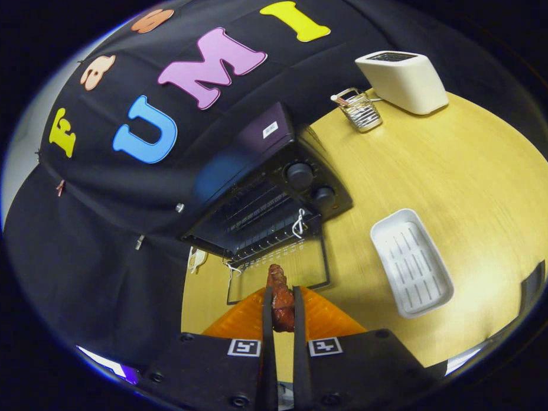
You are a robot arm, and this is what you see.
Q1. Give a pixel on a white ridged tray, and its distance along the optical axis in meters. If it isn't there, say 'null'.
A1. <411, 261>, 0.194 m

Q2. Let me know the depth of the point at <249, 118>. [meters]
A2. 0.670 m

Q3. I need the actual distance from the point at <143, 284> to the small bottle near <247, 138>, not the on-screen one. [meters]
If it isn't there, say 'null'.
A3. null

